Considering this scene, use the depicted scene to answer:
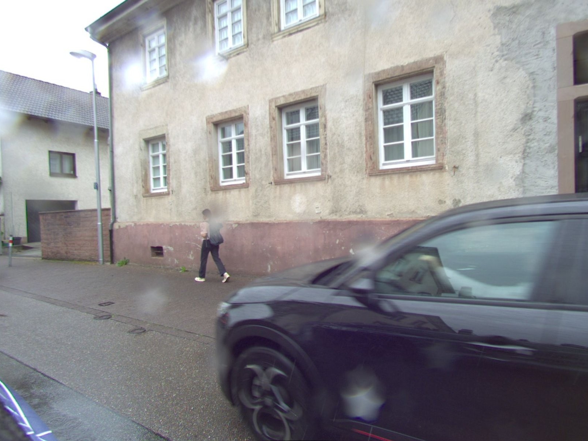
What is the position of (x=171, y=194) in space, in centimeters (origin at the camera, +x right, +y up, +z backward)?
(-317, 67, -964)

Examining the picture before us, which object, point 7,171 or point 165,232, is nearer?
point 165,232

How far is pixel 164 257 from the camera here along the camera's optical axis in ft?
32.1

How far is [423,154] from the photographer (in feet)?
20.8

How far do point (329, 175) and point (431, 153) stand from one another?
5.99 feet

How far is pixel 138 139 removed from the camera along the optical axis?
1054cm

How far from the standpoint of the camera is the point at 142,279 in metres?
8.59

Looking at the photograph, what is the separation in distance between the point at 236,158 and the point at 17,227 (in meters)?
15.8

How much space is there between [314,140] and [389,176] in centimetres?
229

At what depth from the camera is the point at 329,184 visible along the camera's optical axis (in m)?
6.79

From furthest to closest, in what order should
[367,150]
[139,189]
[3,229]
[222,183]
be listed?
[3,229], [139,189], [222,183], [367,150]

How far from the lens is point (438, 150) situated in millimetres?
6193

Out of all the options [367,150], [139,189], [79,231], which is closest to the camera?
[367,150]

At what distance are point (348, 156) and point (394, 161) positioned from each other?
0.84 meters

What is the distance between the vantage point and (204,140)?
8.82m

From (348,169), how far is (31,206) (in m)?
19.1

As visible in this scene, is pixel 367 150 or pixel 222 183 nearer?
pixel 367 150

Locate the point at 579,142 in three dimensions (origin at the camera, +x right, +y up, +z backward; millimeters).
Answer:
(3712, 990, -4646)

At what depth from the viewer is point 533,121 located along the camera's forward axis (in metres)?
4.87

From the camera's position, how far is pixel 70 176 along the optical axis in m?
20.4

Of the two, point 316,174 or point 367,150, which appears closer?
point 367,150

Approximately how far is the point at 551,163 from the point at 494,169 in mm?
675

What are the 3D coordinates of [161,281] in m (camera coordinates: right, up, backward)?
(-2.97, -1.34, -8.36)
